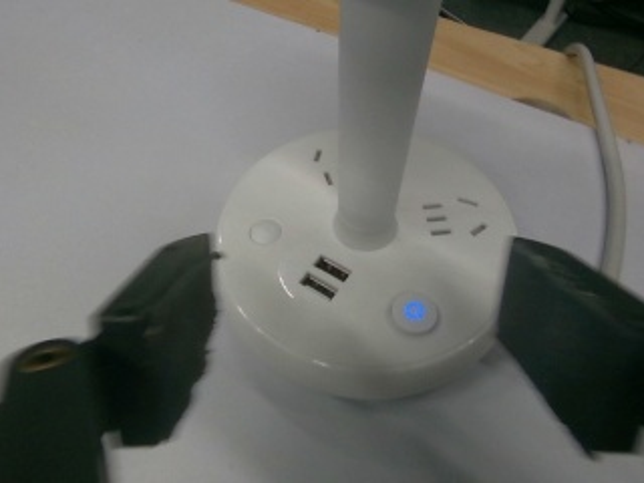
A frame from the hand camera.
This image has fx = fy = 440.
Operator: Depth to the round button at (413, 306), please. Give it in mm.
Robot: ~147 millimeters.
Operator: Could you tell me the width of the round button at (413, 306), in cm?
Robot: ~1.5 centimeters.
